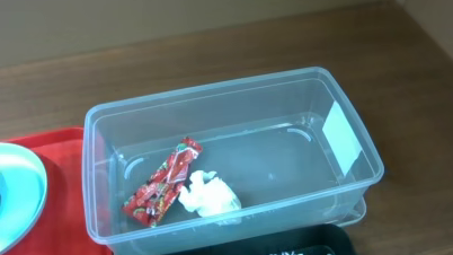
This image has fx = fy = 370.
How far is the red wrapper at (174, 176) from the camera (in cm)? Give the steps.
Real span ≈ 12.8 cm
Opposite edges: (136, 218), (201, 147)
Span in pixels = √((201 - 136)² + (218 - 147)²) = 96 px
Distance from the camera = focal length · real span / span in pixels = 370 · 12.8 / 96 = 49.3 cm
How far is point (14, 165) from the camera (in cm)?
50.5
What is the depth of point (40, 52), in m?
0.636
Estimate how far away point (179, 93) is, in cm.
45.4
